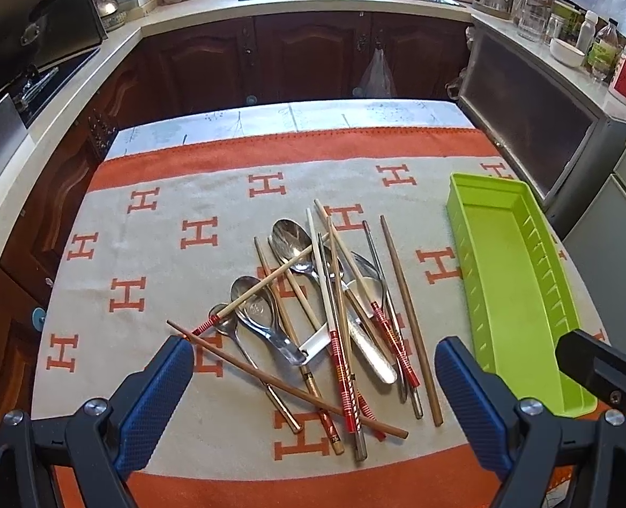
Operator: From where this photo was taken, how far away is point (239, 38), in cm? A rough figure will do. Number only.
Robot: 82
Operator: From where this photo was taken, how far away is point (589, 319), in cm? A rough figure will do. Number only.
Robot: 30
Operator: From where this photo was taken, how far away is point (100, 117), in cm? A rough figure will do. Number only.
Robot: 58
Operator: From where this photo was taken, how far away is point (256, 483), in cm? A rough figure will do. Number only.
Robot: 22
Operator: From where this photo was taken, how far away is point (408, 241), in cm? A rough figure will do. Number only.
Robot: 37
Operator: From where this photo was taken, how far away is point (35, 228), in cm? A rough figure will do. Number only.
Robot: 38
